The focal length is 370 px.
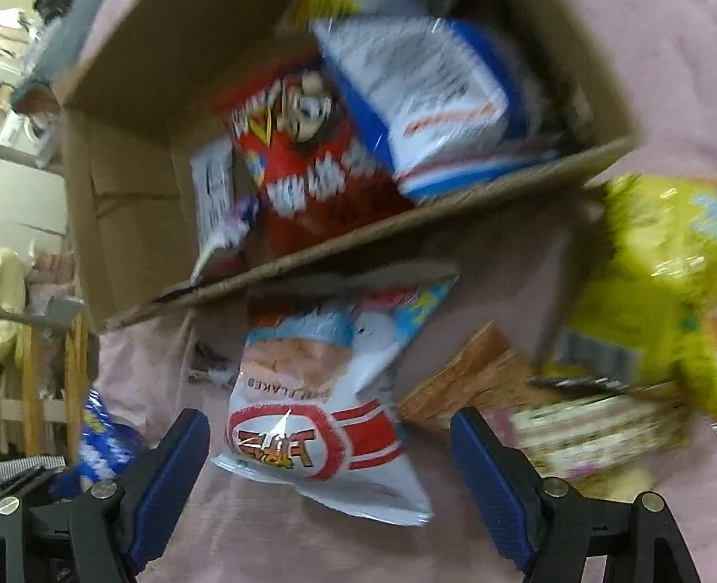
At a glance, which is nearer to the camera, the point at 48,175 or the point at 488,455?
the point at 488,455

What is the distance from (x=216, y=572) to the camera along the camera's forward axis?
194mm

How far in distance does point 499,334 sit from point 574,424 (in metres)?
0.053

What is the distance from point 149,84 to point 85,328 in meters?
1.390

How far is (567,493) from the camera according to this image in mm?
68

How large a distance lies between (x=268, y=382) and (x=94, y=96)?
0.242 m

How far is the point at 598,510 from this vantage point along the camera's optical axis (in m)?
0.063

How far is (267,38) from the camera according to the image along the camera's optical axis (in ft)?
0.712

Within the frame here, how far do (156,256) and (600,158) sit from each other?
0.264 metres

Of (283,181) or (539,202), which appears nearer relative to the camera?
(539,202)

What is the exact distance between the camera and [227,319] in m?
0.238

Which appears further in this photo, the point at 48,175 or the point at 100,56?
the point at 48,175

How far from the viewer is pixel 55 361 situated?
1.503m

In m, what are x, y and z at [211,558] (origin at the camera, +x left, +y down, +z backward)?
(0.101, 0.189, -0.199)

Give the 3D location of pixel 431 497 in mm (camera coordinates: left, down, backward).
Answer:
(-35, 94, -151)

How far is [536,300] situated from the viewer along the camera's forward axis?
150 mm

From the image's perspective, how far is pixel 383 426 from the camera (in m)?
0.120
